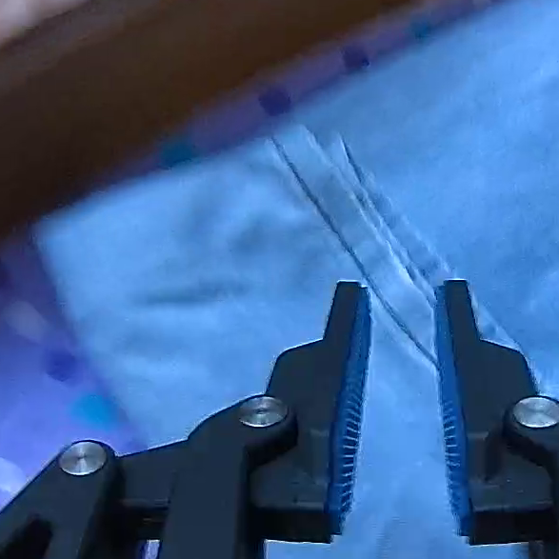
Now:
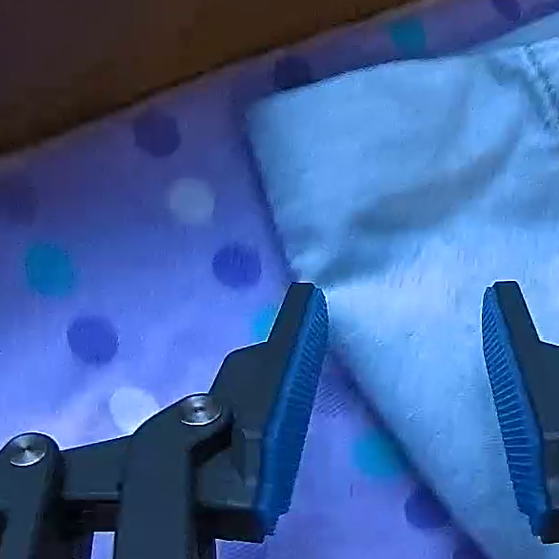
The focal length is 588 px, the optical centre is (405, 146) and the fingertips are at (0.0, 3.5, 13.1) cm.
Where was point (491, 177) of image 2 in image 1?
[252, 259]
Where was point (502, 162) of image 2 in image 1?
[260, 244]
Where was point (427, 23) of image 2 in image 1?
[195, 134]
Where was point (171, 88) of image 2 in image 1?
out of view
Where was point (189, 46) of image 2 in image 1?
[5, 199]
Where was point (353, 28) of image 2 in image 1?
[137, 150]
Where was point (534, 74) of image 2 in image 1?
[282, 163]
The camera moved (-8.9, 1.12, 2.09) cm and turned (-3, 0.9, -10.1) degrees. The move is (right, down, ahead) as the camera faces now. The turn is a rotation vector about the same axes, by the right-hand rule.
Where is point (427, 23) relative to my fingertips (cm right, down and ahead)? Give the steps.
Match in image 1: (195, 134)
Lens distortion: small
Without the rotation = (195, 134) rotated by (3, -0.9, 10.1) degrees = (192, 65)
Shift in x = 192 − 427 = -235 px
Pixels from centre = 192 − 405 = -213 px
Depth = (focal length × move right − pixels from centre × move ahead) ÷ shift = (588 × (-8.9) − (-213) × 2.09) ÷ (-235) = (-5233.2 − (-445.17)) ÷ (-235) = -4788.03 ÷ (-235) = 20.4 cm
Right of the camera = (x − centre x) × depth ÷ focal length = (427 − 405) × 20.4 ÷ 588 = 0.8 cm
Down from the camera = (y − centre y) × depth ÷ focal length = (23 − 146) × 20.4 ÷ 588 = -4.3 cm
From the fingertips = (right, down, depth) − fingertips = (0.8, -4.3, 20.4) − (0.0, 3.5, 13.1) = (0.8, -7.8, 7.3) cm
Would the fingertips close on that exact spot? no
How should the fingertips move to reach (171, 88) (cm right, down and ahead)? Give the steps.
Match in image 1: out of view, so can't triangulate
Estimated depth ≈ 15.9 cm
Right of the camera ≈ -6.7 cm
Down from the camera ≈ -1.7 cm
From the fingertips = (right, down, depth) − fingertips = (-6.7, -1.7, 15.9) − (0.0, 3.5, 13.1) = (-6.7, -5.2, 2.8) cm
Would the fingertips close on that exact spot? no
